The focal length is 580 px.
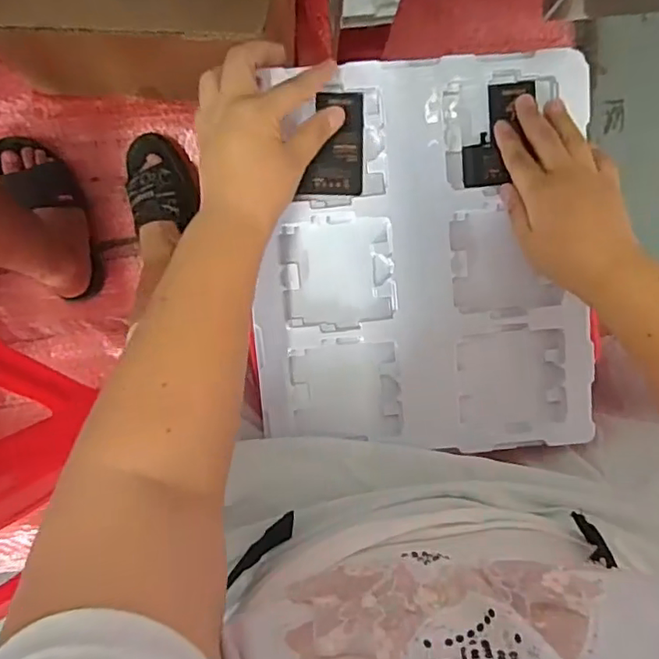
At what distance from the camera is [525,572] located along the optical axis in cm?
27.0

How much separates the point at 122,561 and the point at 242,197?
0.222m

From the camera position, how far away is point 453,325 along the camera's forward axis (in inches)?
19.13

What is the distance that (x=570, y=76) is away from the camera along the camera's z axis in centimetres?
47.1

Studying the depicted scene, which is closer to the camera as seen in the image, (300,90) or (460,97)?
(300,90)

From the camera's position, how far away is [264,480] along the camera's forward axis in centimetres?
45.5

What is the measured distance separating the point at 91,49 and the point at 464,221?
1.962ft

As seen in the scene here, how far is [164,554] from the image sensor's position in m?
0.260

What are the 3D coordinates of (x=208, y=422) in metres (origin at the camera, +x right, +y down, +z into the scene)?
(-0.062, 0.048, 0.299)

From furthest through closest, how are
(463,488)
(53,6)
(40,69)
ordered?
(40,69) > (53,6) > (463,488)

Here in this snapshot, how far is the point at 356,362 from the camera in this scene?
493mm

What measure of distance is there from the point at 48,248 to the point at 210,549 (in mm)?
674

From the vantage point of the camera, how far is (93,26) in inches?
22.03

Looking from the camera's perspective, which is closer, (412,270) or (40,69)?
(412,270)

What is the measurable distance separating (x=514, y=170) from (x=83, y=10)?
0.429m

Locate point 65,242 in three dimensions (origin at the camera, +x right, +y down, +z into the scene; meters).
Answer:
(-0.384, -0.125, 0.865)

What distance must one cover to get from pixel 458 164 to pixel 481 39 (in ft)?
1.862

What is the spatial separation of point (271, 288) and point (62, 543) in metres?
0.275

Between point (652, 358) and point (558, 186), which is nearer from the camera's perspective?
point (652, 358)

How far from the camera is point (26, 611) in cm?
22.7

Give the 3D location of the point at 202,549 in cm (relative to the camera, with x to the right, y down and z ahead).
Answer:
(-6.0, 10.5, 27.2)

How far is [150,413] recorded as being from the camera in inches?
11.16

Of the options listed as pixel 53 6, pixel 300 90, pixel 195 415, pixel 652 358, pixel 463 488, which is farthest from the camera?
pixel 53 6
